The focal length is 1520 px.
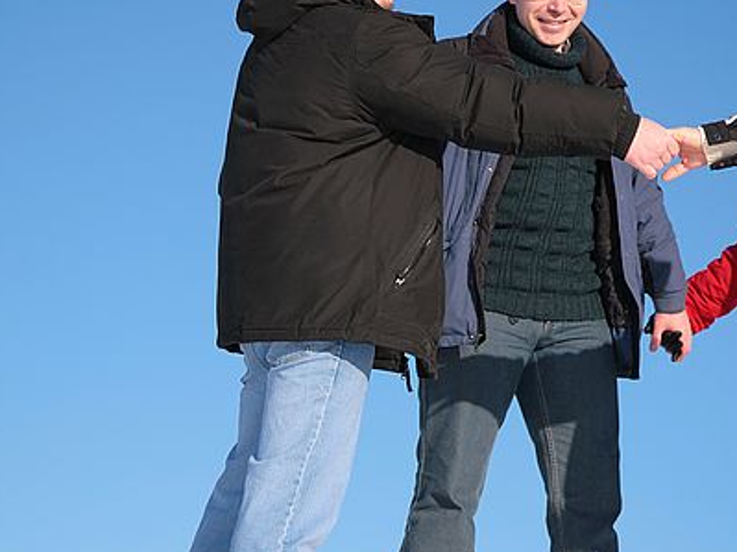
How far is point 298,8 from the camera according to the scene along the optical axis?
530cm

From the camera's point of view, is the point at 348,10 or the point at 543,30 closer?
the point at 348,10

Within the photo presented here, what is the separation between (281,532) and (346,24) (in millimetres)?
1729

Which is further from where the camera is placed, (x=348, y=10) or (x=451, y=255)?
(x=451, y=255)

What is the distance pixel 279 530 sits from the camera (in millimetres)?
5109

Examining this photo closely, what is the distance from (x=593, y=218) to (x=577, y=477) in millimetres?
1142

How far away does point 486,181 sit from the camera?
652 centimetres

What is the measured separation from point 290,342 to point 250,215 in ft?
1.52

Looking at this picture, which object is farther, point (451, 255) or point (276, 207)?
point (451, 255)

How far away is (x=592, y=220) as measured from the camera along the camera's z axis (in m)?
6.69

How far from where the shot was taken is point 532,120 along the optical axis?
5.11 metres

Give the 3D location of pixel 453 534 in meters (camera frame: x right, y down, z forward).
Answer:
(0.37, 1.12, 6.55)

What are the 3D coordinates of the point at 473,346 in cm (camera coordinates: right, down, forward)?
(45, 30, 654)

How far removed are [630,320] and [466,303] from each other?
0.81m

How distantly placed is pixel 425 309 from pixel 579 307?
5.08ft

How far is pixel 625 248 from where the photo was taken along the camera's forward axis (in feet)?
21.8

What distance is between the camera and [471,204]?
6.50 meters

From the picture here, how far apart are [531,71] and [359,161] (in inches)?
62.6

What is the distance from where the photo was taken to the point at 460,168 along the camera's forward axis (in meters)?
6.53

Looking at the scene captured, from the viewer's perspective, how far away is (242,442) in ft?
18.2

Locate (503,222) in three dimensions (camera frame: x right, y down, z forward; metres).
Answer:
(0.59, -0.23, 6.62)
